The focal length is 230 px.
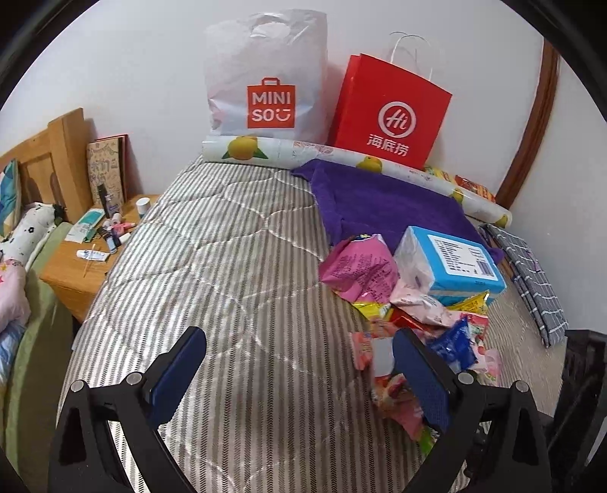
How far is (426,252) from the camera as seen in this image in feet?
0.76

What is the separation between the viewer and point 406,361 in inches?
3.64

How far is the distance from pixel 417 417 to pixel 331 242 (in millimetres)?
226

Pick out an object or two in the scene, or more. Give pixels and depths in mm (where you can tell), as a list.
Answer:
- white shopping bag [266,76]: 309 mm
- red paper bag [391,110]: 374 mm
- wooden nightstand [76,269]
- purple towel [383,201]: 412 mm
- striped bed [235,266]: 243 mm
- blue tissue pack [452,262]: 227 mm

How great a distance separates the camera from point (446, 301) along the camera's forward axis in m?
0.23

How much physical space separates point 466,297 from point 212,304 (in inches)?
11.44

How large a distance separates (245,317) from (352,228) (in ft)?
0.51

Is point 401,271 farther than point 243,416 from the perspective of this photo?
Yes

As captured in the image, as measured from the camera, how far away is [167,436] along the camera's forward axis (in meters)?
0.11

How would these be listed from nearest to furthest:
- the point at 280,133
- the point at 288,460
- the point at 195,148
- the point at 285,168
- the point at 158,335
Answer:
the point at 288,460, the point at 158,335, the point at 280,133, the point at 285,168, the point at 195,148

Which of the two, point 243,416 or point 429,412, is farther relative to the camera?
point 243,416

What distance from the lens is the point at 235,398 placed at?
5.92 inches

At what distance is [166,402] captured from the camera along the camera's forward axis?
0.06m

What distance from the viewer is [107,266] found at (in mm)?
381

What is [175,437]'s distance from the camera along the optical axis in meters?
0.12

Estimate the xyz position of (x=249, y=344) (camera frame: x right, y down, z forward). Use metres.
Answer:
(-0.042, 0.069, 0.184)

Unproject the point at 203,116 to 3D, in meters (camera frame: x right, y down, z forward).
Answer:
(-0.243, -0.369, 0.467)

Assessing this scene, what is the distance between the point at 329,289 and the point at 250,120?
0.34m
